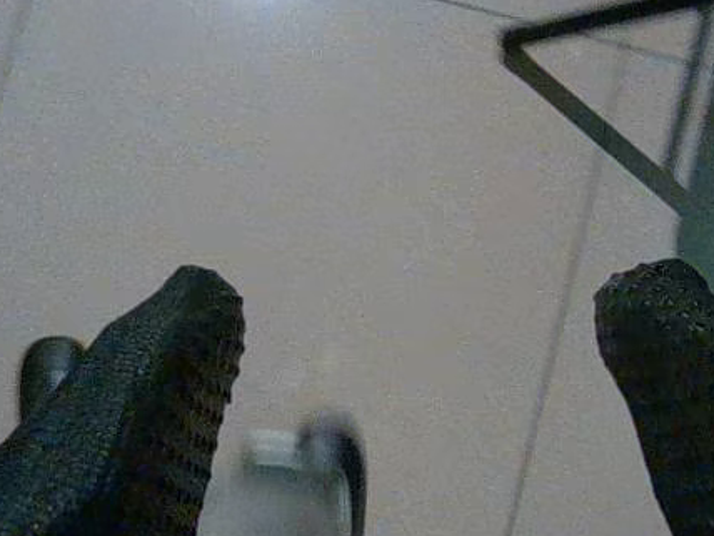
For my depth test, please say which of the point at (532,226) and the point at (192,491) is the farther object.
The point at (532,226).
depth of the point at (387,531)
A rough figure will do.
0.66 meters.
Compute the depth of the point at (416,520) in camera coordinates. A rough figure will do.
0.66 meters.
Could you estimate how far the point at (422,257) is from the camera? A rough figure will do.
0.67 meters.
